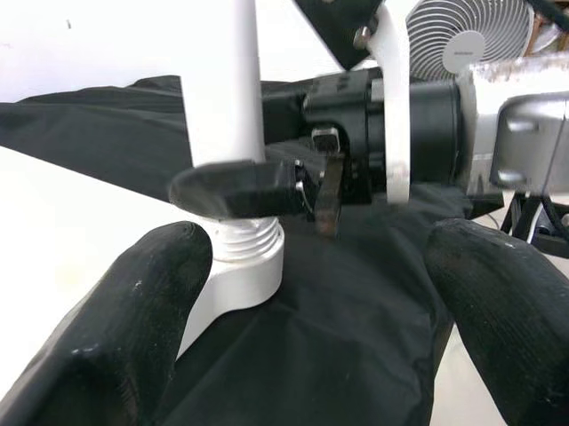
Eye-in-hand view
### Locate a white household fan with one point.
(462,44)

### How far off is pixel (444,224) from whoever took this picture, in millimetres?
about 95 millimeters

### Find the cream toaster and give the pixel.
can't see any cream toaster

### Order pixel (369,322) and pixel (492,162) by distance to the camera: which is closest?
pixel (492,162)

